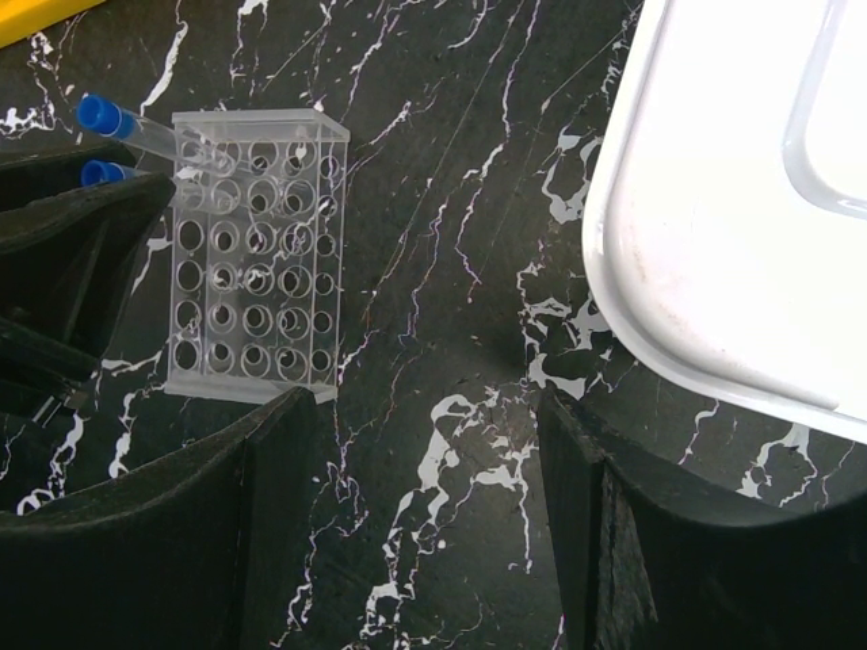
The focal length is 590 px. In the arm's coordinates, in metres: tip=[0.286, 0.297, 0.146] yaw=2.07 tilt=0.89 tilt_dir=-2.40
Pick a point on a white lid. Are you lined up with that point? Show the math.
White lid: at (805, 210)
Where the gripper would land if it went straight down: (510, 365)
Gap right in the image ~ 0.080 m
Gap up in the image ~ 0.040 m
Image right, in the arm's axes = (cos(yaw), sin(yaw)) = (cos(2.07), sin(2.07)) = (-0.479, 0.878)
Image up, in the arm's axes = (-sin(yaw), cos(yaw)) = (-0.878, -0.479)
Move = gap right * image right + gap up * image up = 0.080 * (-0.479, 0.878) + 0.040 * (-0.878, -0.479) = (-0.073, 0.051) m
Goal = tip + move = (0.286, 0.297) + (-0.073, 0.051) = (0.213, 0.348) m
Length of the move = sqrt((-0.073)**2 + 0.051**2) = 0.089 m
Lined up (within 0.02 m)? 0.089 >= 0.02, so no
